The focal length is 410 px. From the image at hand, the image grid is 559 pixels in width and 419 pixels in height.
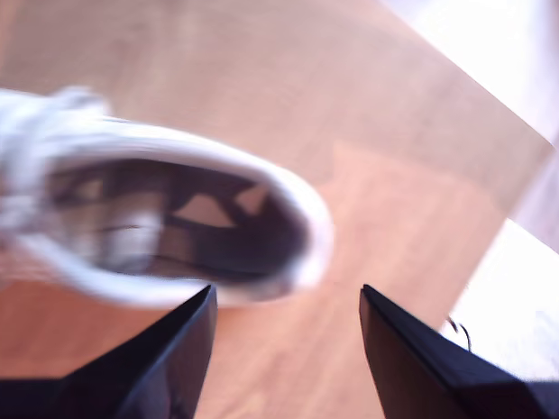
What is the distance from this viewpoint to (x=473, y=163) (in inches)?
11.72

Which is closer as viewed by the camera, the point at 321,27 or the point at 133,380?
the point at 133,380

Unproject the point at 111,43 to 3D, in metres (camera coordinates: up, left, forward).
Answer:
(0.104, 0.105, 0.257)

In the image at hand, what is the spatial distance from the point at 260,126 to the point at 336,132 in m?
0.053

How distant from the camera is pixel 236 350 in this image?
0.265 metres

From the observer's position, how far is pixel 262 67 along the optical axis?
0.273 m

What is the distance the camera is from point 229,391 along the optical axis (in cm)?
26.4

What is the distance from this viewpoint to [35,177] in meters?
0.161

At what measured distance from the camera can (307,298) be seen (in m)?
0.274

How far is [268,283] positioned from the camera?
0.184m

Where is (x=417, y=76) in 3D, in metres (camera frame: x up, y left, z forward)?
(0.095, -0.098, 0.292)

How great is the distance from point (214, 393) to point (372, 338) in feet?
0.591

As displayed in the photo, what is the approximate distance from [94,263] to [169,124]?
11.2 centimetres

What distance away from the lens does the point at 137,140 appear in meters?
0.181

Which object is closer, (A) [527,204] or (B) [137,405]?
(B) [137,405]

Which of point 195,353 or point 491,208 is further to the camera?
point 491,208

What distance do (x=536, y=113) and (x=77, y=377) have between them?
342 millimetres
